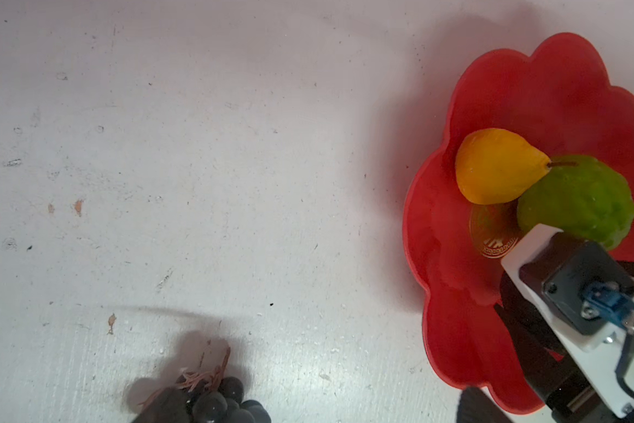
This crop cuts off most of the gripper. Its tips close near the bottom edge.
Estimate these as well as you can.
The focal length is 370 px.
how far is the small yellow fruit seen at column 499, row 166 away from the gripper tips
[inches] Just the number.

8.2

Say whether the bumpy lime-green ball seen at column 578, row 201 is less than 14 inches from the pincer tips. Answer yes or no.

yes

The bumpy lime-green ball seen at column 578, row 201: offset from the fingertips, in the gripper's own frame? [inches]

right 7.4, down 1.1, forward 6.7

